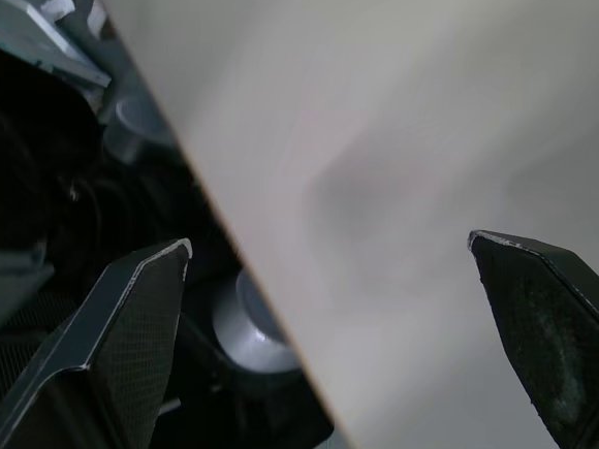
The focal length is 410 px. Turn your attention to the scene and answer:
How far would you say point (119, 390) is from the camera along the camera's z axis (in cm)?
6.4

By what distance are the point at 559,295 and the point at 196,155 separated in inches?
7.50

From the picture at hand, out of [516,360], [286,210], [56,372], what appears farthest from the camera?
[286,210]

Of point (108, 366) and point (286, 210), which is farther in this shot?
point (286, 210)

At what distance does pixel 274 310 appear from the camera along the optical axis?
183 mm

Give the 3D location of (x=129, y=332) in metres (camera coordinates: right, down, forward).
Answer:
(-0.029, 0.018, 0.068)

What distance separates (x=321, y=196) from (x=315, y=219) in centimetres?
1.0

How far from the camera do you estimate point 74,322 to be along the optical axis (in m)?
0.06

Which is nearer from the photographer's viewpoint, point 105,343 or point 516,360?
point 105,343

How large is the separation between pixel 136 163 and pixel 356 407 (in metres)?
0.36

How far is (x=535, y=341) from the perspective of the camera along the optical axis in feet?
0.25

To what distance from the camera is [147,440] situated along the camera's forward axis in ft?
0.24

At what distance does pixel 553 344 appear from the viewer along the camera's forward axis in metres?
0.07

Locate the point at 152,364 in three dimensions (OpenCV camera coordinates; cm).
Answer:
(-2.8, 2.7, 7.8)

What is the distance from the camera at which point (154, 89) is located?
25.3 cm

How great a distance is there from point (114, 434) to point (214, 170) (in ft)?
0.53

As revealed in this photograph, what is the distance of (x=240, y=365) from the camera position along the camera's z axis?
0.34 m

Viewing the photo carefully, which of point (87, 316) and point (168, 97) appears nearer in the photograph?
point (87, 316)

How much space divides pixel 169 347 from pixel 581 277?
0.08 meters

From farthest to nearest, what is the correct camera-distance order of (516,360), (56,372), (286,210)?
(286,210), (516,360), (56,372)

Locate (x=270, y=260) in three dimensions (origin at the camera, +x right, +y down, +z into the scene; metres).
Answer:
(-0.013, 0.016, 0.185)

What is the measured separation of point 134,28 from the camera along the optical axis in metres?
0.28
